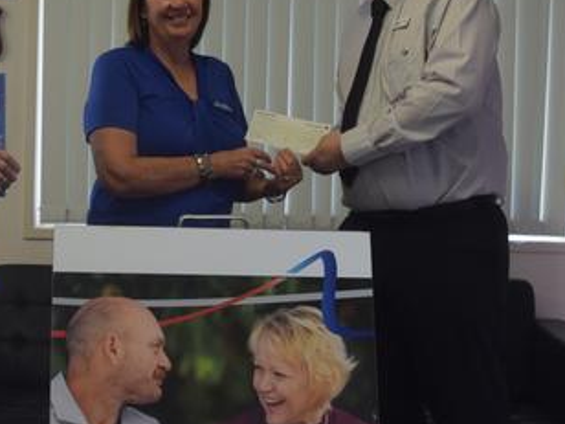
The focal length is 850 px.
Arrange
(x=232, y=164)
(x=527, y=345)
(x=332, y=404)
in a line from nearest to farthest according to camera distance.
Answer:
(x=332, y=404) < (x=232, y=164) < (x=527, y=345)

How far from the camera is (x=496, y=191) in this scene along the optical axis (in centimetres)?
185

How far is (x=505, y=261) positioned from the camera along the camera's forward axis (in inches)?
72.6

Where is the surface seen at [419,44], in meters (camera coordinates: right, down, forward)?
(0.29, -0.35, 1.80)

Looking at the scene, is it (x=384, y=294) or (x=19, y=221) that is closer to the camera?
(x=384, y=294)

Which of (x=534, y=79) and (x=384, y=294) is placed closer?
(x=384, y=294)

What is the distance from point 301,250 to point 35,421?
143 cm

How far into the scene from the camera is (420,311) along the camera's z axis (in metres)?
1.77

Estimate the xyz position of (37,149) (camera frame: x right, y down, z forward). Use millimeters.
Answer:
(-926, -235, 3181)

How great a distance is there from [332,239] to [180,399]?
14.9 inches

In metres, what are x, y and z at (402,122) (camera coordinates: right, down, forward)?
(0.24, -0.18, 1.72)

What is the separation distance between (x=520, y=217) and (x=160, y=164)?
188cm

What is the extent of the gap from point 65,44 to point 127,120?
1584 mm

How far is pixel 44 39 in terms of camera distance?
124 inches

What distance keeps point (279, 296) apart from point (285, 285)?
0.02 meters

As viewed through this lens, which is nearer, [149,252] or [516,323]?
[149,252]

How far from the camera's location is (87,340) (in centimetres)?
143

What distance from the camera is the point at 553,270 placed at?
126 inches

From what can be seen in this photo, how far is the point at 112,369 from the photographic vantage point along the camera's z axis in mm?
1433

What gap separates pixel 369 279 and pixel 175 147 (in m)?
0.50

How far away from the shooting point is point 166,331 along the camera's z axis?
1449 millimetres

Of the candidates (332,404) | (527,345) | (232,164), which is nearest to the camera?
(332,404)

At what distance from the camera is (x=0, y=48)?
3.14 meters
